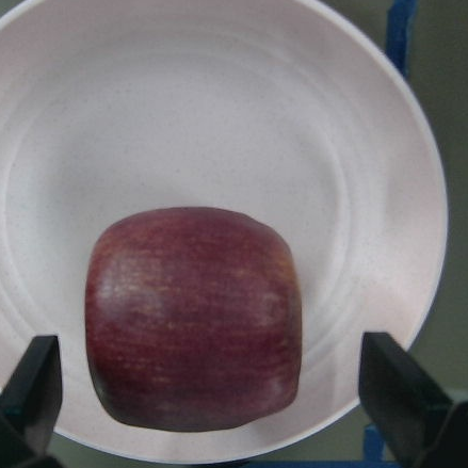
The dark red apple near column 193, row 302 lies roughly three centimetres from the fingertips.
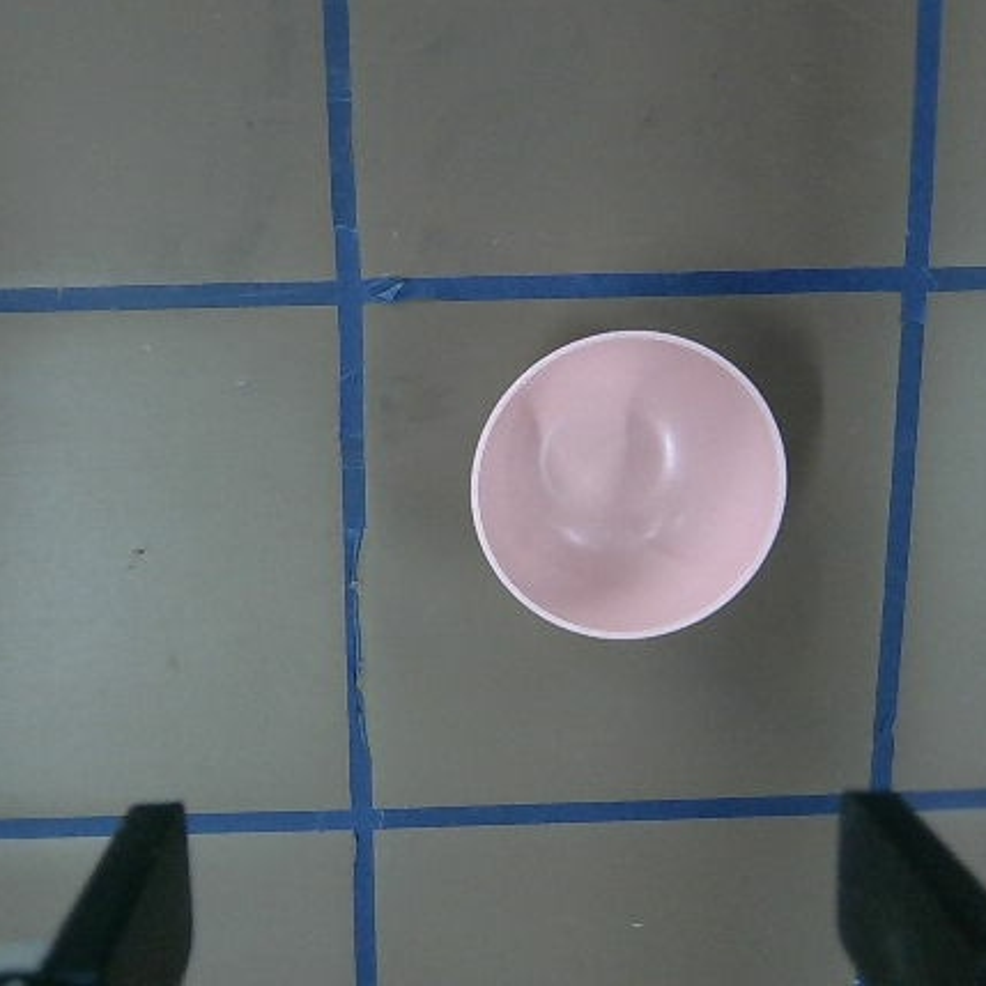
The small deep pink bowl near column 630, row 458 lies roughly thirty centimetres from the fingertips.
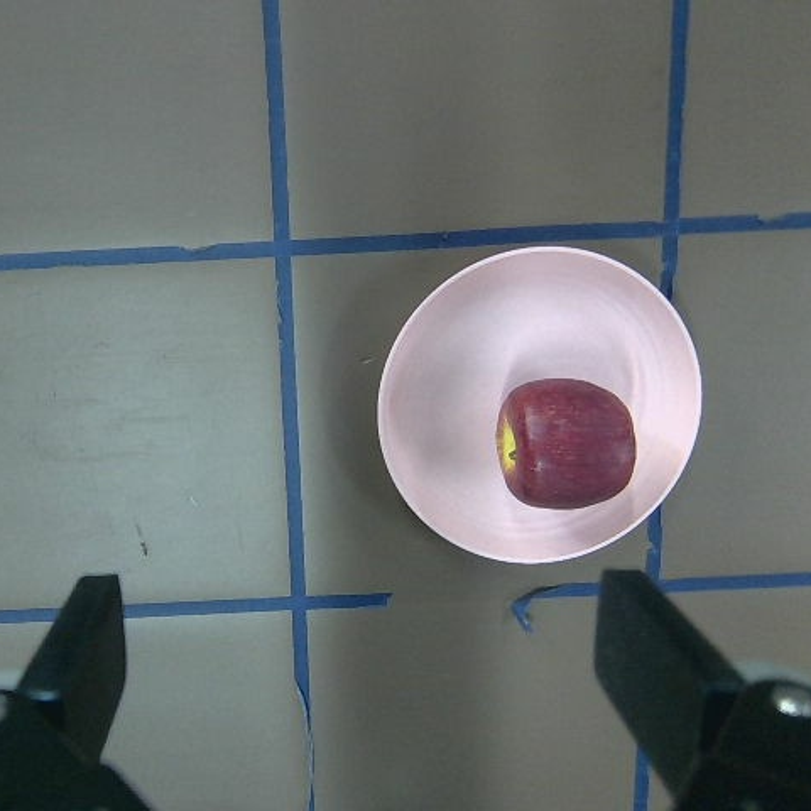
The dark red apple near column 566, row 440 lies roughly thirty-one centimetres from the fingertips.
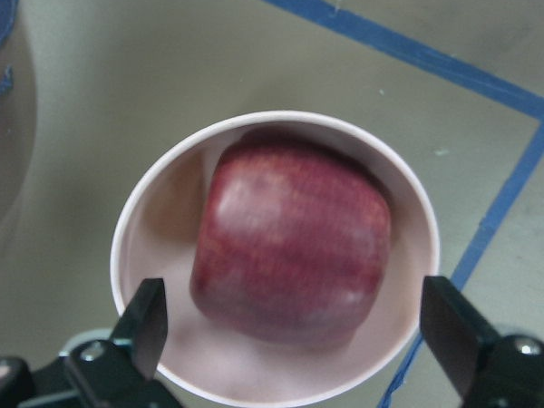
The small deep pink bowl near column 232, row 369 lies roughly five centimetres from the fingertips.
